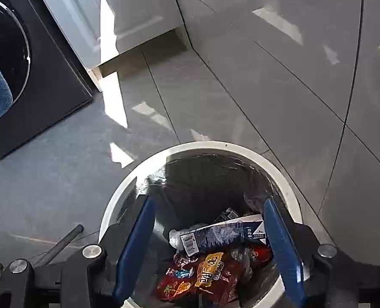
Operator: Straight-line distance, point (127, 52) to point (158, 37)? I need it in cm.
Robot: ~15.8 centimeters
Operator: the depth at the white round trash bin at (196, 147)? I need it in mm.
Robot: ~355 millimeters
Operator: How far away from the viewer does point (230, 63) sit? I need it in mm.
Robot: ~602 millimeters
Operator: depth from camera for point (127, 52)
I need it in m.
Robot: ~1.118 meters
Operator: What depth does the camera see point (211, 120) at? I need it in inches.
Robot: ~29.2 inches
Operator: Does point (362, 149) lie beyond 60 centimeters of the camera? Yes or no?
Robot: no
